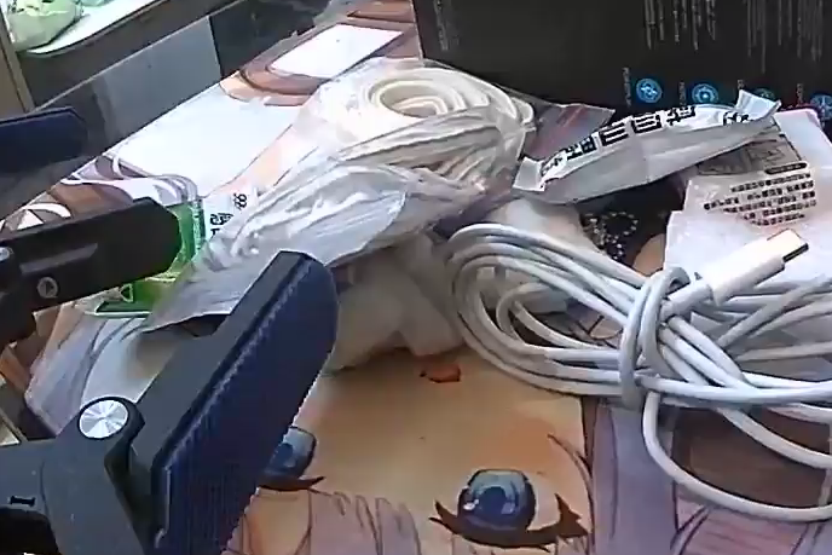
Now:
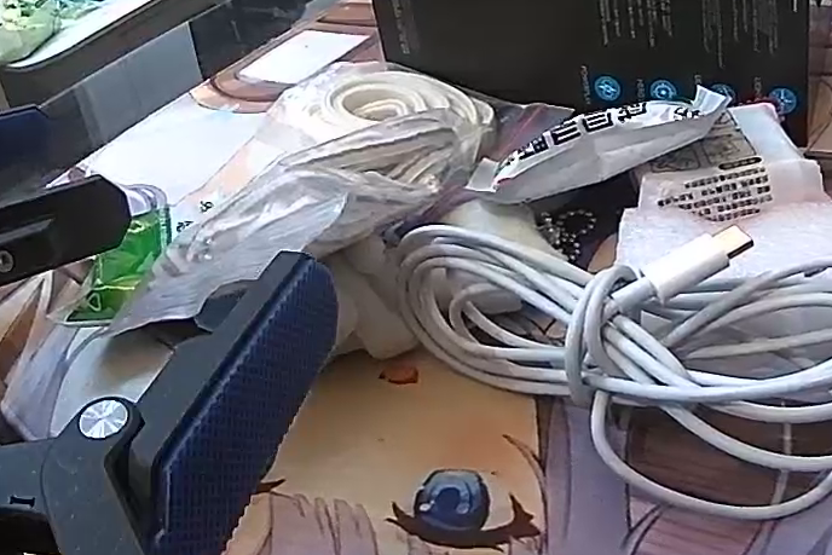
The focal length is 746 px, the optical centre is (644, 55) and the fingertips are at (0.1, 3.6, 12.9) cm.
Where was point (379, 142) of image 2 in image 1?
[425, 139]
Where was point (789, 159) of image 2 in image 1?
out of view
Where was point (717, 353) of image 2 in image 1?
[767, 355]
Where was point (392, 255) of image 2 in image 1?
[439, 253]
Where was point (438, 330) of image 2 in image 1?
[483, 329]
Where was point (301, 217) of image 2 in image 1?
[356, 213]
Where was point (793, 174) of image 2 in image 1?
out of view
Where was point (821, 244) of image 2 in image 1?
out of view
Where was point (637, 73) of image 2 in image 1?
[680, 76]
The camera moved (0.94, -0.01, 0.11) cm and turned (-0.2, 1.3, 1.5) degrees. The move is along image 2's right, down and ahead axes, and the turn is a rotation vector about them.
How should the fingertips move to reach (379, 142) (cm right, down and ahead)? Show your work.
Match in image 1: (425, 139)
Lens distortion: too large to triangulate
Depth ≈ 18.9 cm
Right of the camera ≈ -7.1 cm
Down from the camera ≈ 2.3 cm
Offset = (right, down, depth) - fingertips = (-7.1, 2.3, 18.9) - (0.1, 3.6, 12.9) = (-7.2, -1.3, 6.0) cm
Would the fingertips close on that exact spot? no
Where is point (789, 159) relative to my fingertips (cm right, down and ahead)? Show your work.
Match in image 1: out of view, so can't triangulate
Depth ≈ 21.1 cm
Right of the camera = (x - centre x) · depth / focal length = (789 - 644) · 21.1 / 746 = 4.1 cm
Down from the camera = (y - centre y) · depth / focal length = (159 - 55) · 21.1 / 746 = 2.9 cm
Offset = (right, down, depth) - fingertips = (4.1, 2.9, 21.1) - (0.1, 3.6, 12.9) = (4.0, -0.7, 8.2) cm
Would the fingertips close on that exact spot? no
